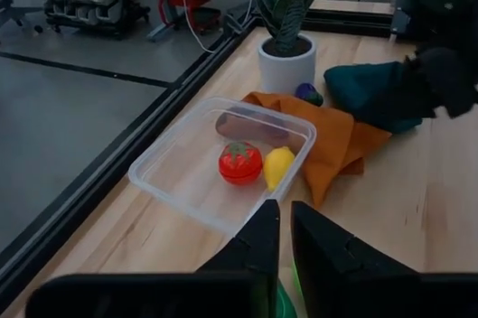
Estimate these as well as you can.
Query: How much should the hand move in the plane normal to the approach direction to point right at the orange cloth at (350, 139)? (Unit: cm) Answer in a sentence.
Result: It's 10.2 cm right and 3.8 cm down in the gripper's frame.
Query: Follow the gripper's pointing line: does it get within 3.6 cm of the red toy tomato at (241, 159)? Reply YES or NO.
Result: NO.
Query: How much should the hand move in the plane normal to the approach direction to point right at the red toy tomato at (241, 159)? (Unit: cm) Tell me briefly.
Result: Move 3.1 cm left and 5.6 cm down.
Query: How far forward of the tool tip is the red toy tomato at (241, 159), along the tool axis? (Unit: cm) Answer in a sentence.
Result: Along the tool axis, the red toy tomato at (241, 159) sits beyond the tool tip by 23.1 cm.
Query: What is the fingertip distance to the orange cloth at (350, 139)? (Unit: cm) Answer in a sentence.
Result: Measured at the fingertips, my distance to the orange cloth at (350, 139) is 27.8 cm.
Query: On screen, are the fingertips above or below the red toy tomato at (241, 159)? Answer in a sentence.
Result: The fingertips appear below the red toy tomato at (241, 159) in the picture.
